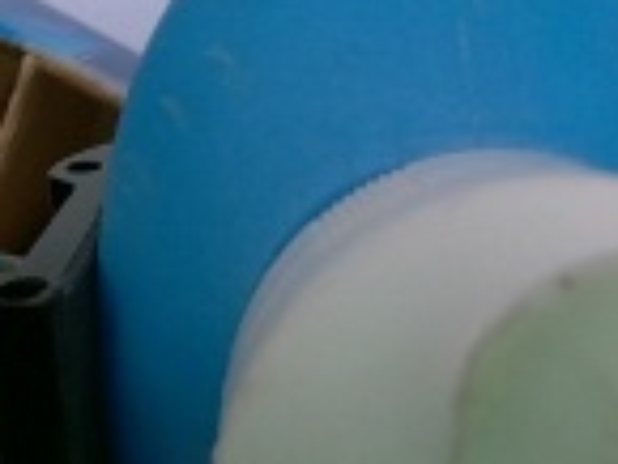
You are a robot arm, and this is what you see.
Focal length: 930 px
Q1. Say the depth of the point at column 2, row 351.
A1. 8 centimetres

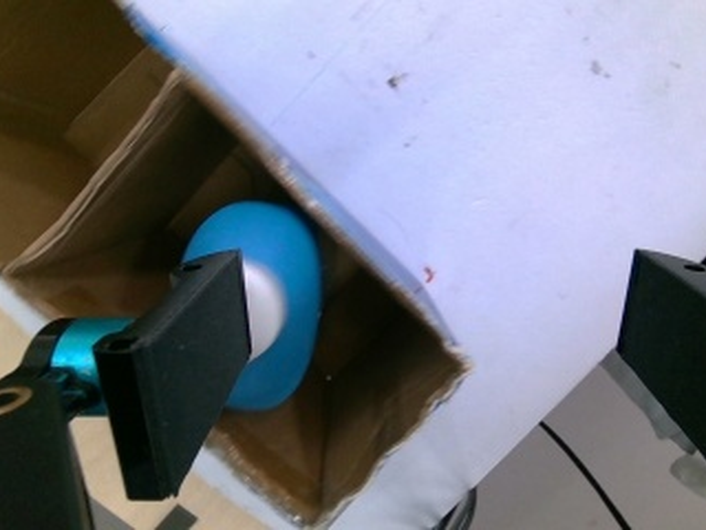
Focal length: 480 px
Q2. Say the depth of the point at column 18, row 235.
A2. 21 centimetres

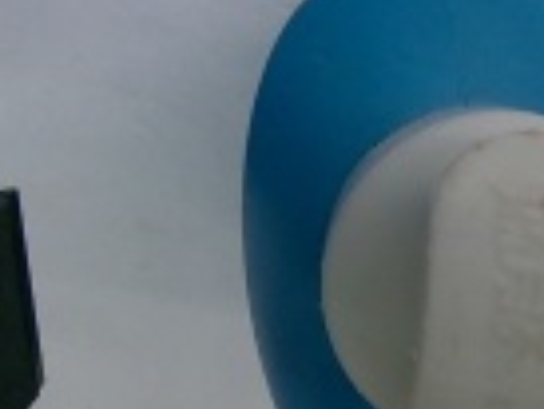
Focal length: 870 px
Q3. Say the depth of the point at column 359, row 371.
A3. 8 centimetres

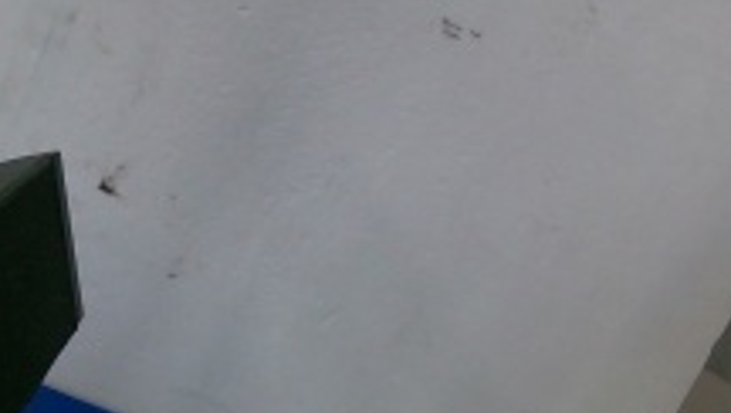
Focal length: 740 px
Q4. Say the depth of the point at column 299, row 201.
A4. 29 centimetres

